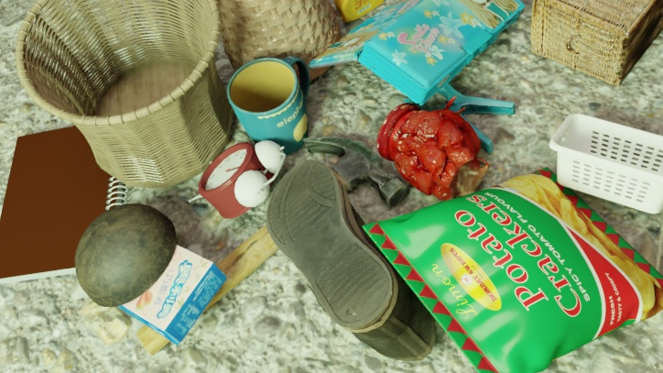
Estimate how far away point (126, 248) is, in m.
0.894
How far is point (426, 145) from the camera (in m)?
0.870
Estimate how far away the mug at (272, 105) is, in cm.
100.0
